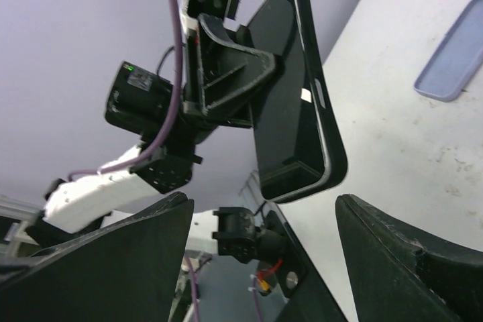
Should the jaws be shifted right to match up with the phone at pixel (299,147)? yes
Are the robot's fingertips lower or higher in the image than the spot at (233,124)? lower
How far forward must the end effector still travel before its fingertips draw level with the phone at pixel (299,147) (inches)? 1.6 inches
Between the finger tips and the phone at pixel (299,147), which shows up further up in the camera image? the phone at pixel (299,147)
